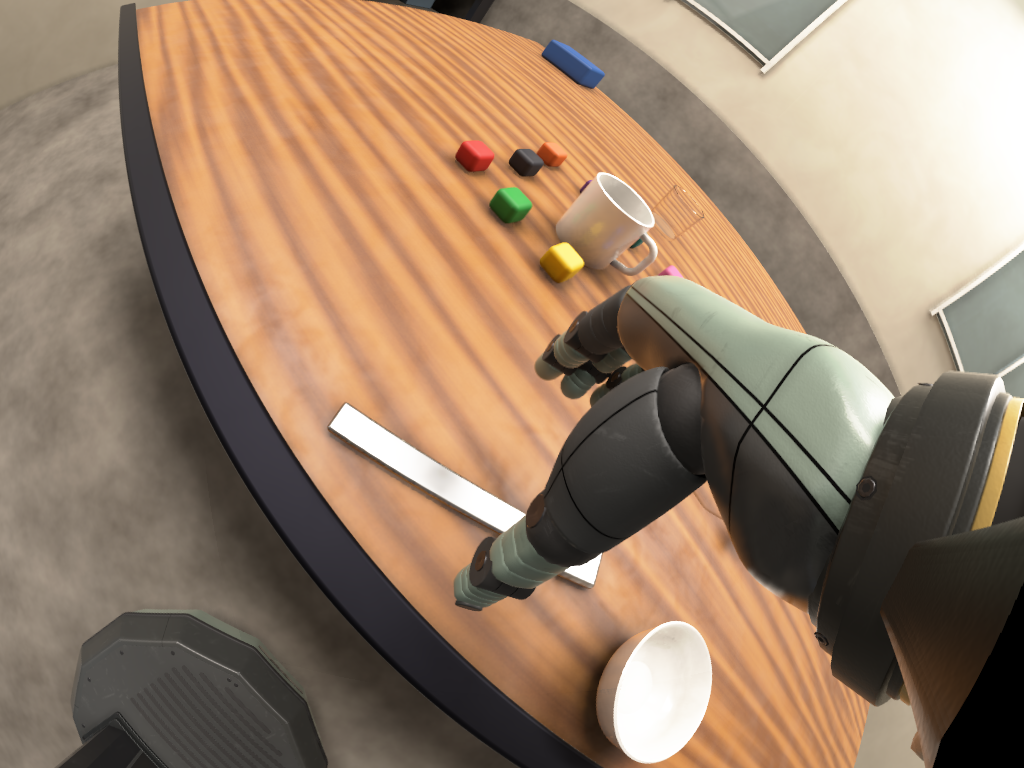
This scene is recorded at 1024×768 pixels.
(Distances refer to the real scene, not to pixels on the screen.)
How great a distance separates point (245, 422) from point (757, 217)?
7.228ft

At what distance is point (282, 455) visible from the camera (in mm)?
219

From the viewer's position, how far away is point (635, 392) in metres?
0.093

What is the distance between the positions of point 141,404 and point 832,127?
2899 millimetres

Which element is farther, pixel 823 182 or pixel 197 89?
pixel 823 182

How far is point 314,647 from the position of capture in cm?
73.3

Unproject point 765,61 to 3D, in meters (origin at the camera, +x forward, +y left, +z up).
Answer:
(1.185, -1.243, 1.581)

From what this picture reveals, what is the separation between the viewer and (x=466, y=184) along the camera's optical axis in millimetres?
466

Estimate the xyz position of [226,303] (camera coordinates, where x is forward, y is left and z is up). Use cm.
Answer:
(24.6, 22.1, 6.2)

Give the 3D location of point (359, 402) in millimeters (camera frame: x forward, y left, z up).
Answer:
(276, 112, -14)

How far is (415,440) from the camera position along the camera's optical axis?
0.287m

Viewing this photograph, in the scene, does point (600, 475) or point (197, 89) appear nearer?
point (600, 475)

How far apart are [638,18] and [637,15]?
0.022 m

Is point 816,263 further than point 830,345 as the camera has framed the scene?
Yes

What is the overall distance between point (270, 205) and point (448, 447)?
28.4cm

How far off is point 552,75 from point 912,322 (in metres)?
2.112

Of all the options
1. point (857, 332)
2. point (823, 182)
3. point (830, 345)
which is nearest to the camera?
point (830, 345)

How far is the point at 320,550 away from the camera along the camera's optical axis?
0.207m

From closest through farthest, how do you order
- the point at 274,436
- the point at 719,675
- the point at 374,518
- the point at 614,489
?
1. the point at 614,489
2. the point at 274,436
3. the point at 374,518
4. the point at 719,675

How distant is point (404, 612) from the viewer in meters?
0.215

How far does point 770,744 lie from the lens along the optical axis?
0.312 metres

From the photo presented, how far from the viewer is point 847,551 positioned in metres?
0.042

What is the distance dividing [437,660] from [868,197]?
233.7 centimetres
